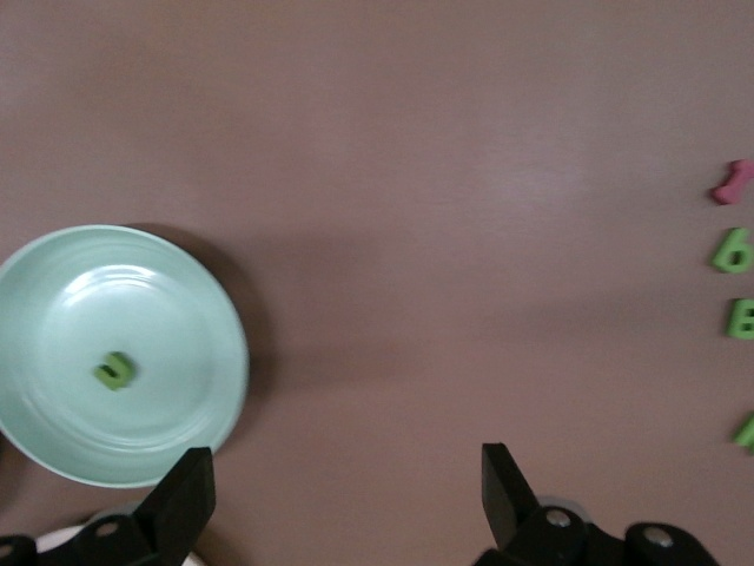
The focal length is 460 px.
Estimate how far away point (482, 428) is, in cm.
36.9
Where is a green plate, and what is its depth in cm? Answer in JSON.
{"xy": [90, 291], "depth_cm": 34.5}
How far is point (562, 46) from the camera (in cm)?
33.0
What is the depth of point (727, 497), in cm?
38.0
